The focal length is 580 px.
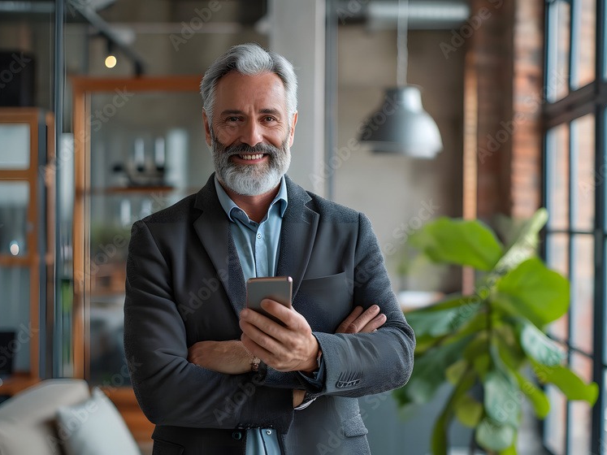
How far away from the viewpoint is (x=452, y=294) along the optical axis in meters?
4.63

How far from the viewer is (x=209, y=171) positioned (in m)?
3.87

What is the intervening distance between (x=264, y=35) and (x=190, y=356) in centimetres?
361

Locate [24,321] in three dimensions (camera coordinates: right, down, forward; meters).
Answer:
(-1.62, 0.55, 3.39)

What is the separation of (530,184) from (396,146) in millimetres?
1109

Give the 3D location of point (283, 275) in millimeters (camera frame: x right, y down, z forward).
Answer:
(-35, 86, 1057)

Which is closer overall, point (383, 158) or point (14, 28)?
point (14, 28)

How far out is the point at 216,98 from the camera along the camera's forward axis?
3.39 ft

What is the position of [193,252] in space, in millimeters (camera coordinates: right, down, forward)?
(-201, 45, 1068)

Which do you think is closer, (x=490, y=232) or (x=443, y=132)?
(x=490, y=232)

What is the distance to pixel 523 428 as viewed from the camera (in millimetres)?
3722

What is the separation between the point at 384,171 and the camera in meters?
4.66

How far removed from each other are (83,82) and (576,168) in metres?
2.94

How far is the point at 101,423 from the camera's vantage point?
2311 mm

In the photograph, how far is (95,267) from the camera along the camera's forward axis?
3638 mm

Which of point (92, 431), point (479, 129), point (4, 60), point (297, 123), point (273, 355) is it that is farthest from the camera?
point (479, 129)

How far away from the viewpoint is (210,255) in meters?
1.06

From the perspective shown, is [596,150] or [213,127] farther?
[596,150]

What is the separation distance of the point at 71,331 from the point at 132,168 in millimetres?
1079

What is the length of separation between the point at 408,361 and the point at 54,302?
9.79 ft

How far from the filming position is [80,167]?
3.59 metres

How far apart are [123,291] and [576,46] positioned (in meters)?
3.03

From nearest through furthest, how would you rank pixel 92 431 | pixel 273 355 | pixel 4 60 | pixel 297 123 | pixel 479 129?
1. pixel 273 355
2. pixel 92 431
3. pixel 297 123
4. pixel 4 60
5. pixel 479 129
